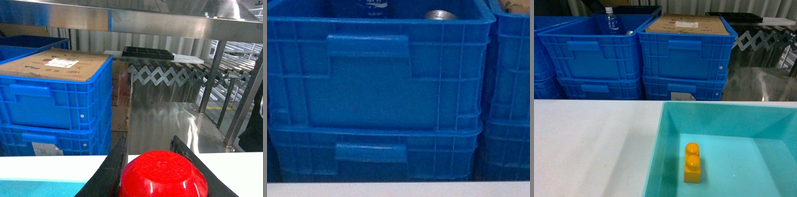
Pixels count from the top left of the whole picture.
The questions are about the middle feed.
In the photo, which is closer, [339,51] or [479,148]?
[339,51]

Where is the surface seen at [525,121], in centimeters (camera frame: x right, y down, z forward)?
(19.1, 3.5, 61.1)

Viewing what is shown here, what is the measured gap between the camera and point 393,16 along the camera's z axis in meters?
0.931

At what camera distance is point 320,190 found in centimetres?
55.0

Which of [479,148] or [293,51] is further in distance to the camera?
[479,148]

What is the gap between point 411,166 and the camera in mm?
611

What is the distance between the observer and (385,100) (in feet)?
1.883

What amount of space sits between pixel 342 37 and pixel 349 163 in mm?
192

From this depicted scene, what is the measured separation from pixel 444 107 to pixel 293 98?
210 mm

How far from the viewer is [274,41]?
546mm

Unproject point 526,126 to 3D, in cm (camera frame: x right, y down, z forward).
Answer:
(19.2, 4.3, 61.0)

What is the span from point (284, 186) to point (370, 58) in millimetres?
212

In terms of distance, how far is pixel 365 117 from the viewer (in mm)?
587

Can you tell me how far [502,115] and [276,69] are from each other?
0.329 metres

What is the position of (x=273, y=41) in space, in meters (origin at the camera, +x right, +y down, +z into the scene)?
(-0.160, -0.071, 0.546)

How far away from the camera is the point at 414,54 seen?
542 mm

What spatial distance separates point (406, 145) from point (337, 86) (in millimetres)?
130

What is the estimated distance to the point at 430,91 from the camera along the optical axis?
564 mm

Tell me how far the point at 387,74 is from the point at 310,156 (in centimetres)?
17.7

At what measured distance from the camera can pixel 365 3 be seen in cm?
84.5
